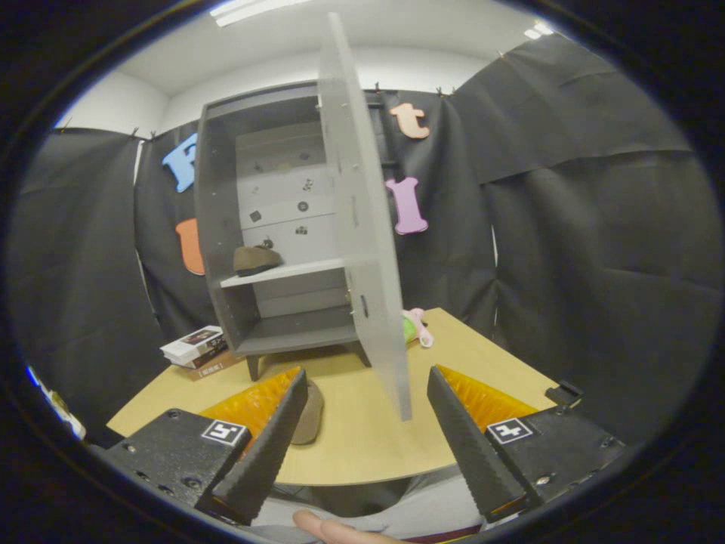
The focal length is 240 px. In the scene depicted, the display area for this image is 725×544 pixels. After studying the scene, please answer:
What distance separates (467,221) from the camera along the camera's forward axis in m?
1.079

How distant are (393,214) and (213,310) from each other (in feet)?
3.151

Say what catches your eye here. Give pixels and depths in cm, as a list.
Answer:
- wooden table [356,445]: 33.8 cm
- grey shoe cabinet [221,227]: 61.5 cm

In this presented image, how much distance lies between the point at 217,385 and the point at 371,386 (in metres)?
0.467

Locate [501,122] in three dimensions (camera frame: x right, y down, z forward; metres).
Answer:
(0.603, -0.753, 0.724)

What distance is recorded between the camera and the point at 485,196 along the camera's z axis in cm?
103.9

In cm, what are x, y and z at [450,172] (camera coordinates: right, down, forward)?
(43.0, -56.0, 104.5)

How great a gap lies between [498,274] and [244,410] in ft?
4.157

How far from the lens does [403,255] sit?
110.0 centimetres

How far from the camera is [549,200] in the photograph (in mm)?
671

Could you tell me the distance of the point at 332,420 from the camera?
42.4 centimetres

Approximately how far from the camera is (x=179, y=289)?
0.899 meters

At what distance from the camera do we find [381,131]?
100.9cm

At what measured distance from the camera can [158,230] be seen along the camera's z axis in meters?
0.850

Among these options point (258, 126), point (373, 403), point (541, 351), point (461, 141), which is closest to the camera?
point (373, 403)

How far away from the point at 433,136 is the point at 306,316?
1117 mm

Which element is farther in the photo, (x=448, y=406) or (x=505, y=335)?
(x=505, y=335)

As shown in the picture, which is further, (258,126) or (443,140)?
(443,140)
